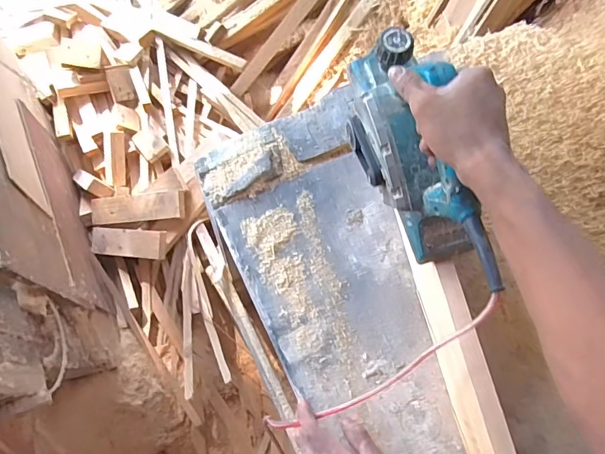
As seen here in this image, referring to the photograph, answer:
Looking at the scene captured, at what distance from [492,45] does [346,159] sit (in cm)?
29.9

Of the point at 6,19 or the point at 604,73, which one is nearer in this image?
the point at 604,73

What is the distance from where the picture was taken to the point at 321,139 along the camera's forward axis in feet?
2.107

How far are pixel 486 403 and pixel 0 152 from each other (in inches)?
33.80

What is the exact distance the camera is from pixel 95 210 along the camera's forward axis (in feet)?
3.750

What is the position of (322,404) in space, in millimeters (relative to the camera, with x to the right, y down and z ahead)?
(25, 214, 537)

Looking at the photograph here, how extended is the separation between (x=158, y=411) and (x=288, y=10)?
108.2 cm

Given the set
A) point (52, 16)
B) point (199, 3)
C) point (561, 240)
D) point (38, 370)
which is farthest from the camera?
point (199, 3)

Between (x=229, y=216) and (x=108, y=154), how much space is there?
770 millimetres

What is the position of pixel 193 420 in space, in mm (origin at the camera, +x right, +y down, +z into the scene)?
(-263, 470, 1080)

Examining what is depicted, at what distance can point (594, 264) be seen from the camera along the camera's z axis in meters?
0.294

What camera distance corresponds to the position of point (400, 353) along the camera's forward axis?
56.0 centimetres

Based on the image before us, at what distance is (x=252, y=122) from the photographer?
49.54 inches

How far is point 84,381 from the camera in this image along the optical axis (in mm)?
913

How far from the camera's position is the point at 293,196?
2.038 ft

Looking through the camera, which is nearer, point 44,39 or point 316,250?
point 316,250

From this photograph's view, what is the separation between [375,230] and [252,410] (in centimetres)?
75.0

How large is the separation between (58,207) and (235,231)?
2.042 feet

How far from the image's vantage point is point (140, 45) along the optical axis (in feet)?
4.267

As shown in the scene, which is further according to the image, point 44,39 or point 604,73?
point 44,39

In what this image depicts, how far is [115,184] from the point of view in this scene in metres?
1.183

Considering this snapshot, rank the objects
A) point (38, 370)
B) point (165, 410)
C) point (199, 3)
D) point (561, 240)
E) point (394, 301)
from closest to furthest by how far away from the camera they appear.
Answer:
point (561, 240) < point (394, 301) < point (38, 370) < point (165, 410) < point (199, 3)

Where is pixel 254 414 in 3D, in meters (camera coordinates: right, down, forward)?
(-0.123, 0.482, 1.147)
